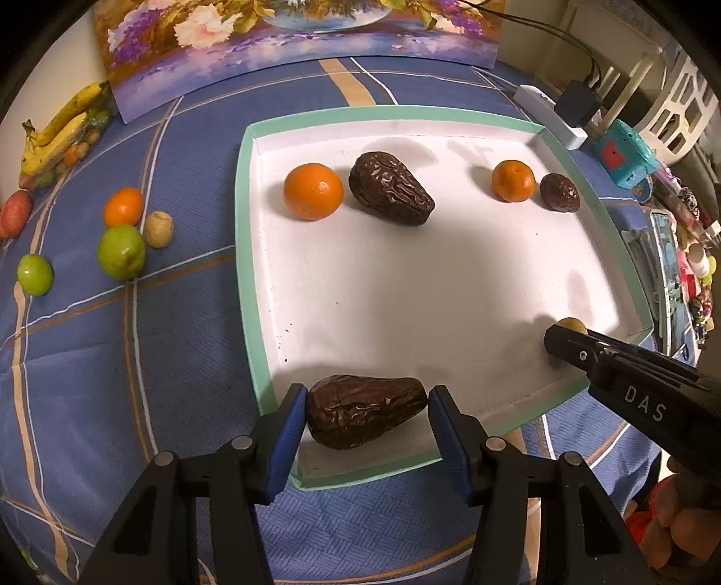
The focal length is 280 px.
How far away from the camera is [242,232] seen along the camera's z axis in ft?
0.431

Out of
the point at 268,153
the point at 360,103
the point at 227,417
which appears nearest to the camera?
the point at 227,417

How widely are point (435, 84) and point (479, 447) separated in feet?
1.197

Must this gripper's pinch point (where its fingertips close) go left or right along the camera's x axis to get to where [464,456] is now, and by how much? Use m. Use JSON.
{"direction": "right", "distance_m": 0.031}

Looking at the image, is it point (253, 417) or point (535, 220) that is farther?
point (535, 220)

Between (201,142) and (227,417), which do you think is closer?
(227,417)

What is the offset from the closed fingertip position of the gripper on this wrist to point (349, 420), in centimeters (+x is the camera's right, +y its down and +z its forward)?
(-0.6, 0.8, -2.3)

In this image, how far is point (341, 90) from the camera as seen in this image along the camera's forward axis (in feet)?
0.684

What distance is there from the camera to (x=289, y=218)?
0.536ft

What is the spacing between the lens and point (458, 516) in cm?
11.9

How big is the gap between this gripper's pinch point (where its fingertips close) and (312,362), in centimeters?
3.0

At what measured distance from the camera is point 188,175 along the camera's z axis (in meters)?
0.171

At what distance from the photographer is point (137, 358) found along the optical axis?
0.130m

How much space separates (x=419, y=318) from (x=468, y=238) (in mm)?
69

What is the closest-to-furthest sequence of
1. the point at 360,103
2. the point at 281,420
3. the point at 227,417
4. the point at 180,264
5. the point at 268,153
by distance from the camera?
the point at 281,420 < the point at 227,417 < the point at 180,264 < the point at 268,153 < the point at 360,103

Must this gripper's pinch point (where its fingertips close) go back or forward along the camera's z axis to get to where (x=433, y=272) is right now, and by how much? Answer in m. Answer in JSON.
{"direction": "forward", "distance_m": 0.030}

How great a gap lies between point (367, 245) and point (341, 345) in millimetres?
63

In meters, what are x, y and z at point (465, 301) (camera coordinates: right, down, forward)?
(0.060, -0.008, 0.157)

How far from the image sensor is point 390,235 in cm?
16.5

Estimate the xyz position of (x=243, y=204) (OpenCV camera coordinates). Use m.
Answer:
(-0.069, -0.063, 0.138)

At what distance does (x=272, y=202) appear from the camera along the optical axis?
16.6 centimetres

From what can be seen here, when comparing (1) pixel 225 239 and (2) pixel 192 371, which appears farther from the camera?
(1) pixel 225 239

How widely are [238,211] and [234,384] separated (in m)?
0.094

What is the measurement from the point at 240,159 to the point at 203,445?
0.173m

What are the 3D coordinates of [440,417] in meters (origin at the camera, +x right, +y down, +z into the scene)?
(0.029, 0.038, 0.097)

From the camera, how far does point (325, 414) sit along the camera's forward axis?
4.23 inches

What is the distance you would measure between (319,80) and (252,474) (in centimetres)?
34.0
